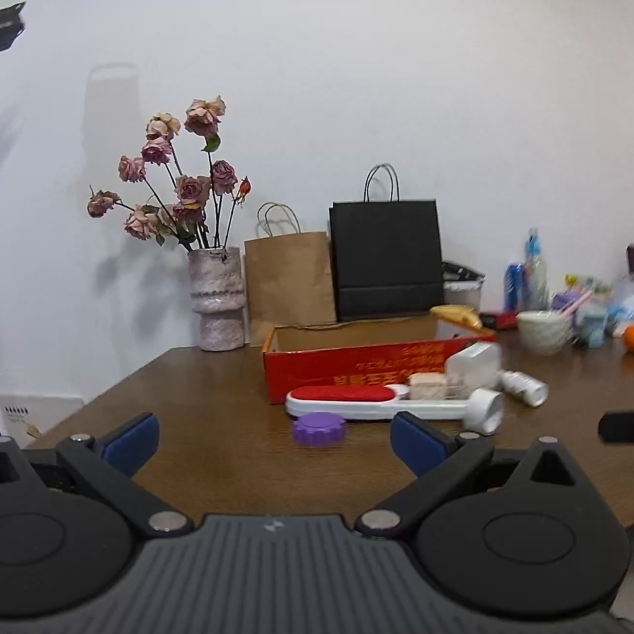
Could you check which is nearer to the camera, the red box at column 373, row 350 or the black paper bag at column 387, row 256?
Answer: red box
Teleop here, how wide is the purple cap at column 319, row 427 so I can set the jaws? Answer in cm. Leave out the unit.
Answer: 5.3
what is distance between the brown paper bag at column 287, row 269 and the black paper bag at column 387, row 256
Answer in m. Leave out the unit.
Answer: 0.240
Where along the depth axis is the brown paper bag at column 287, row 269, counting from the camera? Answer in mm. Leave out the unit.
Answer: 865
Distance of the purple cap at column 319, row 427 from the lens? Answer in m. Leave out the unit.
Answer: 0.353
